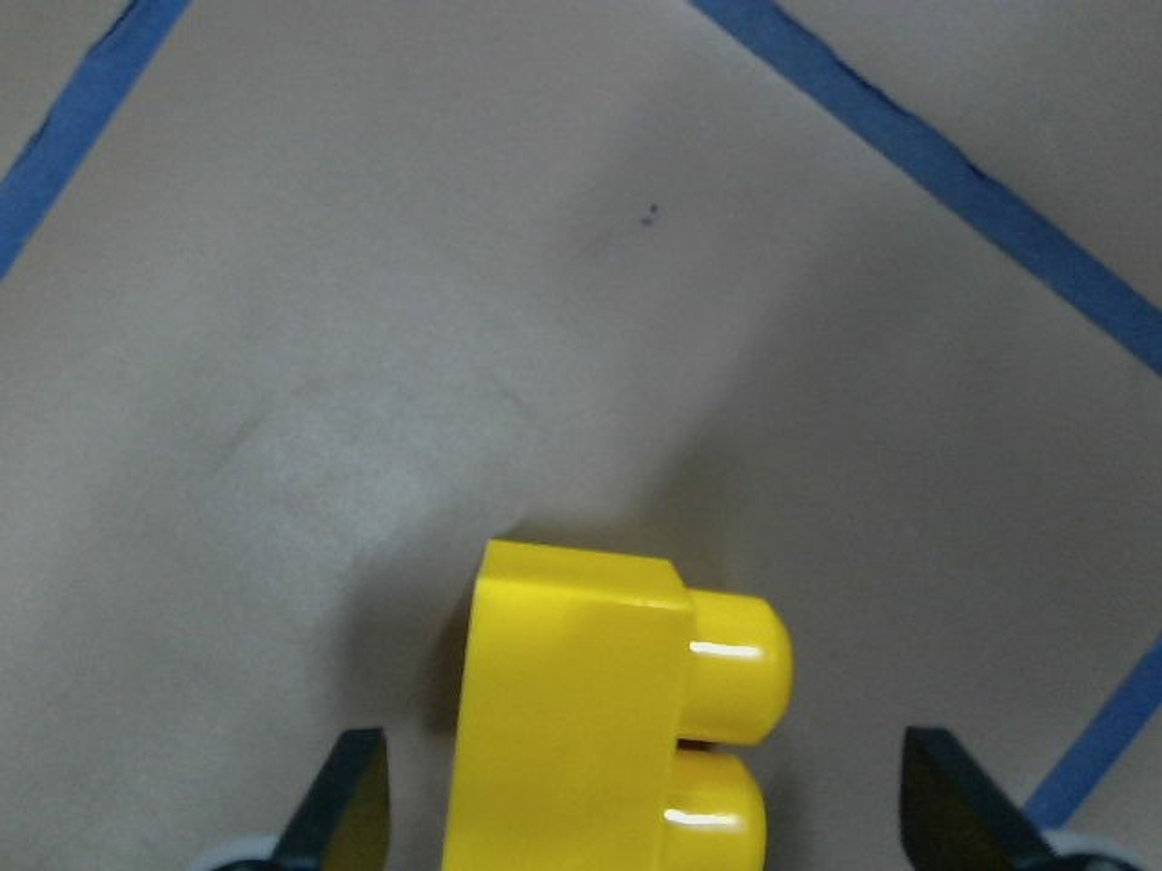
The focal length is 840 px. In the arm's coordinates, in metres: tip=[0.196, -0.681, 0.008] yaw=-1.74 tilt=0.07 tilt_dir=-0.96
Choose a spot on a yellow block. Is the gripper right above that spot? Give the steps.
Yellow block: pixel (600, 663)
Where the gripper would land: (651, 740)
Offset right in the picture ~ -0.011 m
Offset up in the picture ~ 0.021 m
Picture right, in the arm's axes = (cos(yaw), sin(yaw)) = (cos(-1.74), sin(-1.74)) = (-0.168, -0.986)
Picture up, in the arm's axes = (-sin(yaw), cos(yaw)) = (0.986, -0.168)
Move = offset right * picture right + offset up * picture up = -0.011 * (-0.168, -0.986) + 0.021 * (0.986, -0.168) = (0.023, 0.007) m
New position = tip + move = (0.196, -0.681) + (0.023, 0.007) = (0.219, -0.674) m
Distance to move = sqrt(0.023**2 + 0.007**2) = 0.024 m
Lined up (within 0.02 m)? 0.024 >= 0.02, so no
